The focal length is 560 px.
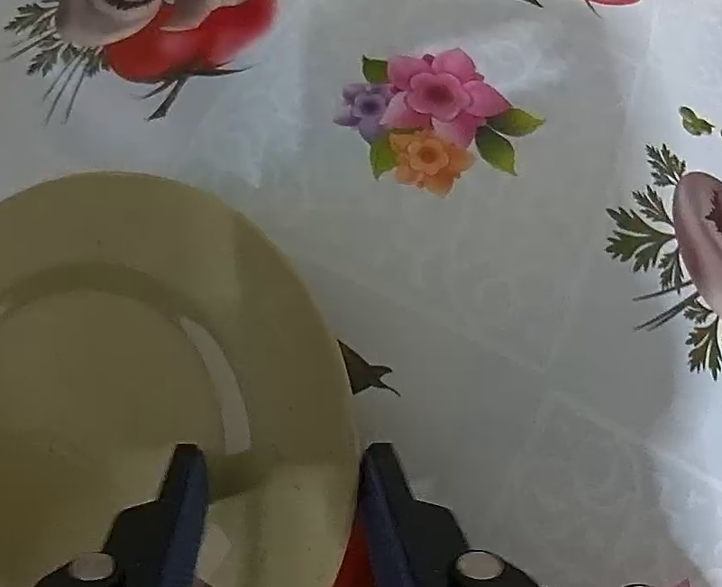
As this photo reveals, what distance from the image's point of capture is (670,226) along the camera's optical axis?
152 mm

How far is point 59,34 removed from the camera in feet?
0.593

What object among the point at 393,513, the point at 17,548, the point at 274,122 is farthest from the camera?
the point at 274,122

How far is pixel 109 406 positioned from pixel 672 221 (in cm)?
17.0

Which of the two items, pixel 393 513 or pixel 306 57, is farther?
pixel 306 57

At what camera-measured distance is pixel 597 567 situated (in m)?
0.123

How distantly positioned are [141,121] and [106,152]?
15mm

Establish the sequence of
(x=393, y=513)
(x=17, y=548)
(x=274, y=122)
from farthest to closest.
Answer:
(x=274, y=122) > (x=17, y=548) > (x=393, y=513)

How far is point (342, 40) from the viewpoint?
0.569 feet

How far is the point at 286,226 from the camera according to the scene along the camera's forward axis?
15.1 centimetres

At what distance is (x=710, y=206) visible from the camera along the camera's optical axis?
0.155 m

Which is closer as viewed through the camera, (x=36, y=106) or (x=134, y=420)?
(x=134, y=420)

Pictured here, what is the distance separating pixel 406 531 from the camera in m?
0.088

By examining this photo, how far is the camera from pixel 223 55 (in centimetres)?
17.2

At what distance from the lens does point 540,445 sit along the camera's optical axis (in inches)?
5.23

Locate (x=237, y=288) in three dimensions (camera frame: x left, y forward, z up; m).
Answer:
(0.029, 0.127, 0.001)

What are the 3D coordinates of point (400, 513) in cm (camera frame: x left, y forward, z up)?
(-0.8, 9.3, -3.9)

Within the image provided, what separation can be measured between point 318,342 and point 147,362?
0.145 feet

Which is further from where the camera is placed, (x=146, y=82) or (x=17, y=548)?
(x=146, y=82)

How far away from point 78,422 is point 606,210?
158 millimetres

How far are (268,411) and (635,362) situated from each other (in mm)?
99

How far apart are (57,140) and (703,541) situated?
23.7 centimetres

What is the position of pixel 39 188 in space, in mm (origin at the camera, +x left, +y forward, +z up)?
(88, 134, 31)
